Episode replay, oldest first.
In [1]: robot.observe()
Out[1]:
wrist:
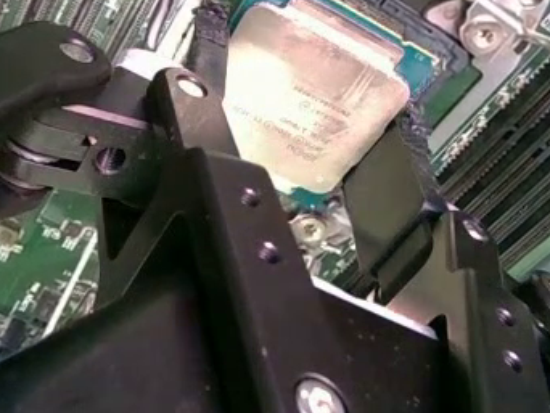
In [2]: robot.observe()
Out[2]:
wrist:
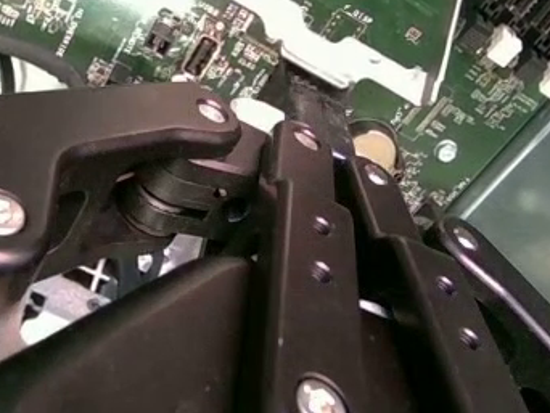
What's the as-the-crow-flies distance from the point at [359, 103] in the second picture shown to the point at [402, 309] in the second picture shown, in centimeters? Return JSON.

{"result_cm": 12.2}

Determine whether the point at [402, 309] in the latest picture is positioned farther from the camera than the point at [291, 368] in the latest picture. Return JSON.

{"result": true}

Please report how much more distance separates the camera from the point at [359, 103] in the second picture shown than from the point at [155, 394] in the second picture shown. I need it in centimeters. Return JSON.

{"result_cm": 14.1}

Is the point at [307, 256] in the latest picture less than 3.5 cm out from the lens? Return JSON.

{"result": false}

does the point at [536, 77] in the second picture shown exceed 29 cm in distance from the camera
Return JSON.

{"result": false}

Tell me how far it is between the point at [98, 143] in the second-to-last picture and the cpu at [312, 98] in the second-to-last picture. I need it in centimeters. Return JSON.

{"result_cm": 5.7}

